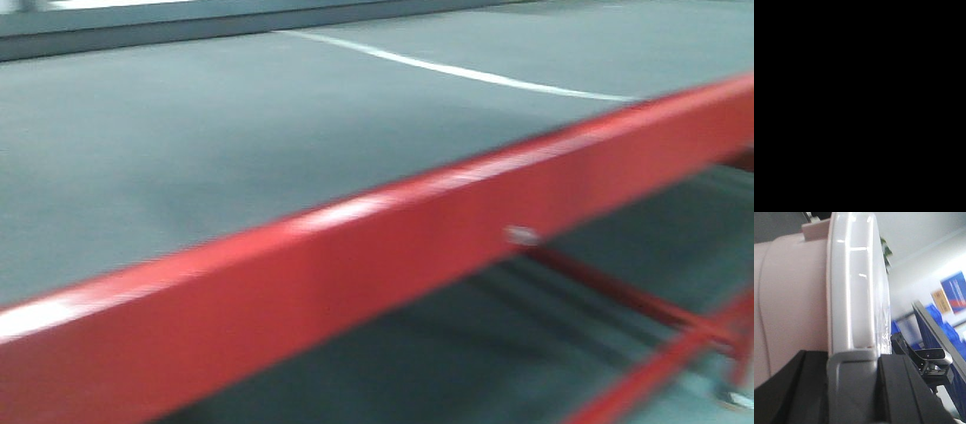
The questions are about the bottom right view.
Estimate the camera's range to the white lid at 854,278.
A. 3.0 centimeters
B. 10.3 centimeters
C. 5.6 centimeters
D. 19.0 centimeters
B
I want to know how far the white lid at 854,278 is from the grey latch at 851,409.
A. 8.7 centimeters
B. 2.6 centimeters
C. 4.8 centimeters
C
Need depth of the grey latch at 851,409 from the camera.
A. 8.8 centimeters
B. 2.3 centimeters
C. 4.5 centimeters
A
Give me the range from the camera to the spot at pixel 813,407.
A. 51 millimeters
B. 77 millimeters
B
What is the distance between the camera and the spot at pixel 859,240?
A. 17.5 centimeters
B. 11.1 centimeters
B
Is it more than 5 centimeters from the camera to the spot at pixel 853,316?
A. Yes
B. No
A
